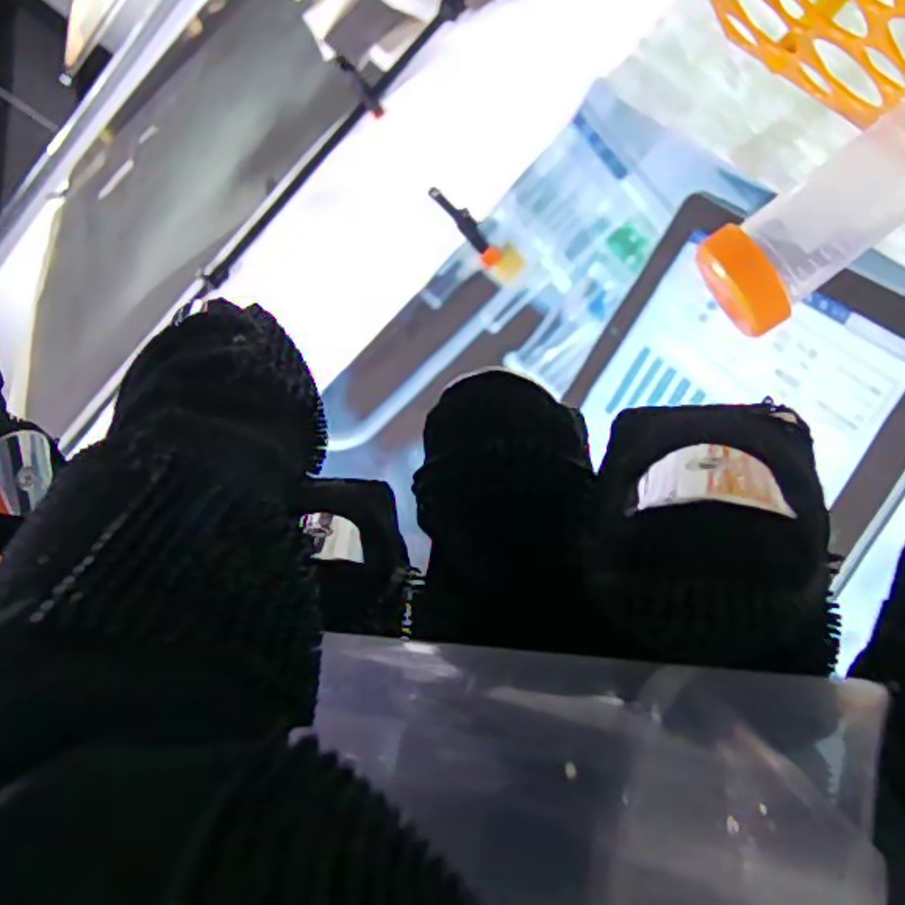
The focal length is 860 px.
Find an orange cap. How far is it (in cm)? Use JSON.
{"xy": [741, 279], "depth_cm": 25.1}
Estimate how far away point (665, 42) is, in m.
0.640
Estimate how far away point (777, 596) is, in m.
0.100
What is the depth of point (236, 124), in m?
1.793
